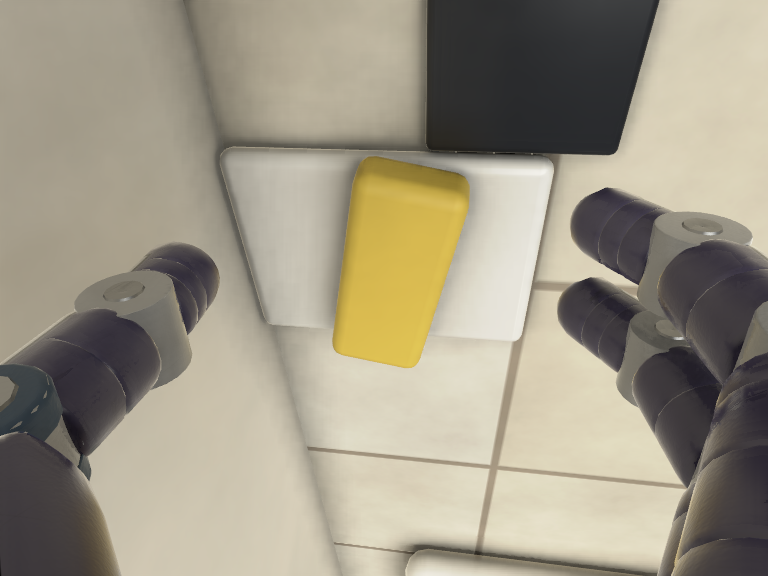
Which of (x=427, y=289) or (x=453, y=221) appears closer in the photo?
(x=453, y=221)

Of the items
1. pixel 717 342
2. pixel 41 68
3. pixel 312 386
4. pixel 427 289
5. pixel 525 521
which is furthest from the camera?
pixel 525 521

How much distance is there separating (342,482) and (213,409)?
0.908 ft

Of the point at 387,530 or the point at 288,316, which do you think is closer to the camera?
the point at 288,316

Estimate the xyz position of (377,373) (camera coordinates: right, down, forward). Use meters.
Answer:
(-0.005, 0.064, 0.398)

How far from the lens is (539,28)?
214 millimetres

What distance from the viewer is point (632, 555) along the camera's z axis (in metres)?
0.551

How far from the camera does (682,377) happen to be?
0.318 feet

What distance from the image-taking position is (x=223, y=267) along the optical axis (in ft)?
0.951

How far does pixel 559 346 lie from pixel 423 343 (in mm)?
103

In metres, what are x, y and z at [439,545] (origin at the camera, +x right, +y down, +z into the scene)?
(0.063, 0.293, 0.602)

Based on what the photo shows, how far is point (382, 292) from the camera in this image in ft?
0.915

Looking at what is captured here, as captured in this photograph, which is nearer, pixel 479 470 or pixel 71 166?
pixel 71 166

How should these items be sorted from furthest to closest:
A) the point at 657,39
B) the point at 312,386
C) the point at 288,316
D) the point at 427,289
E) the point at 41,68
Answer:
the point at 312,386
the point at 288,316
the point at 427,289
the point at 657,39
the point at 41,68

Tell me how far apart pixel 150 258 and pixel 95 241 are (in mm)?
83

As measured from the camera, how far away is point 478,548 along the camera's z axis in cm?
59.3

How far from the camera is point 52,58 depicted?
0.531 feet

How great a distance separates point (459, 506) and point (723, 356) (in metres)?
0.498

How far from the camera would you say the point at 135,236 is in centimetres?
20.9

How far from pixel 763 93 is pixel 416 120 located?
0.150m

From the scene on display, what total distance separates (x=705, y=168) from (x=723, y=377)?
0.214m

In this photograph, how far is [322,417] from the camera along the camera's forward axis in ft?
1.480

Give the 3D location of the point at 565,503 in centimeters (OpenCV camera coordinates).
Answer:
(17.0, 20.1, 49.5)
